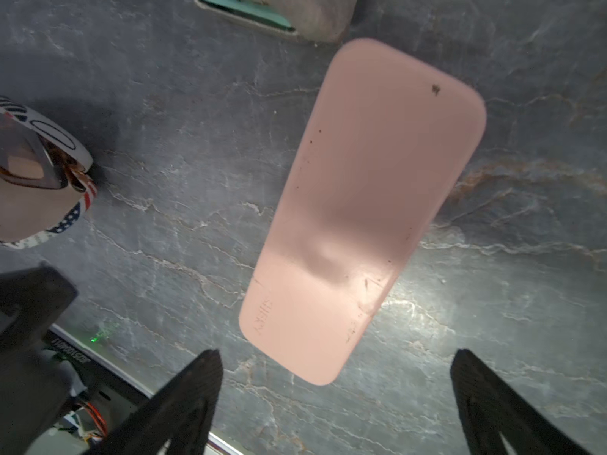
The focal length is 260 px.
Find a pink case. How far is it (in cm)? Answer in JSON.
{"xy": [393, 133], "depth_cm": 9.9}
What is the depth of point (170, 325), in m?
0.209
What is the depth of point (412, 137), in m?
0.099
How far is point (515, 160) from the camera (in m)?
0.122
